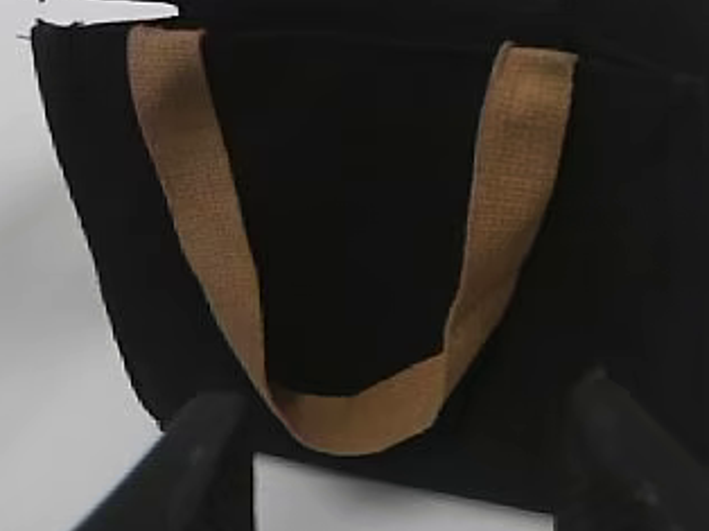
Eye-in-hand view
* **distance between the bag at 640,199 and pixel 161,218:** 7.0 inches
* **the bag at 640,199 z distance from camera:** 13.4 inches
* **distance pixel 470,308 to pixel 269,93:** 3.9 inches
